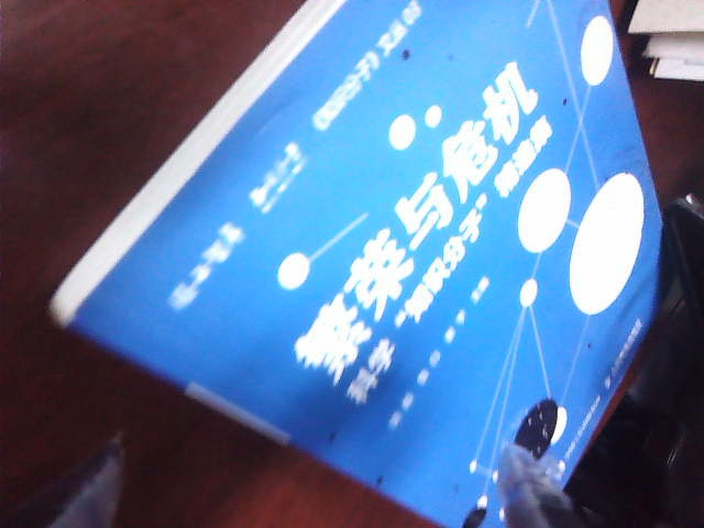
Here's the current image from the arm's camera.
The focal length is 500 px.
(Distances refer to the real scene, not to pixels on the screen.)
Can you measure the spot at pixel column 597, row 94 to the spot at pixel column 352, row 493? 0.175 m.
The spot at pixel column 52, row 67 and the spot at pixel column 12, row 25: distance? 0.009 m.
Which is at less depth: the spot at pixel column 12, row 25 or the spot at pixel column 90, row 396? The spot at pixel column 12, row 25.
Out of the spot at pixel column 210, row 453 and the spot at pixel column 52, row 67, which is closer in? The spot at pixel column 52, row 67.
From the camera, how far is the spot at pixel column 634, row 182? 0.233 m.
Find the distance between the spot at pixel column 634, row 182 and the spot at pixel column 90, row 396. 0.232 m.
please estimate depth for the spot at pixel column 597, row 94 0.196 m.
The spot at pixel column 352, row 493 is how far from the camera? 0.171 m.
